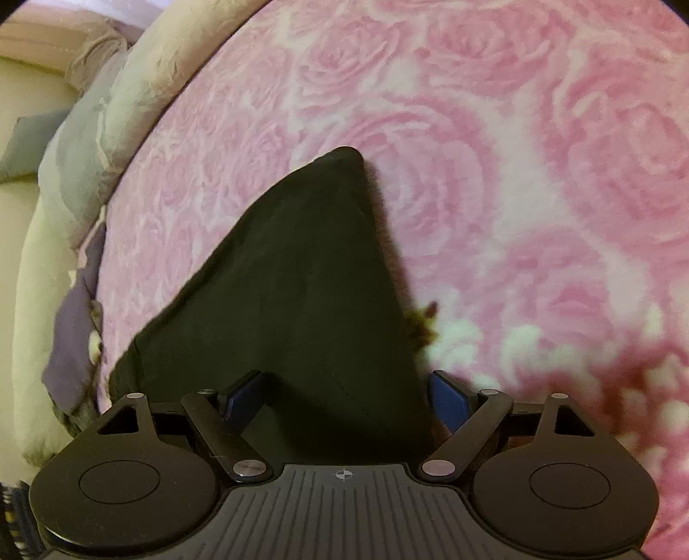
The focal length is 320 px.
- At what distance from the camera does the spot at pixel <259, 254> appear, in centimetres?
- 17.5cm
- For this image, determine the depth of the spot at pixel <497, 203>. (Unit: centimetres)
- 14.4cm
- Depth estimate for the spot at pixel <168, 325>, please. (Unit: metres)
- 0.213m
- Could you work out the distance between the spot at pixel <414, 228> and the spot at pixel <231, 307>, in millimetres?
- 112mm
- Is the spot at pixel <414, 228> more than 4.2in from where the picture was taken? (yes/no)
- yes
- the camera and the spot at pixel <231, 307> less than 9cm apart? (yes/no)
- no
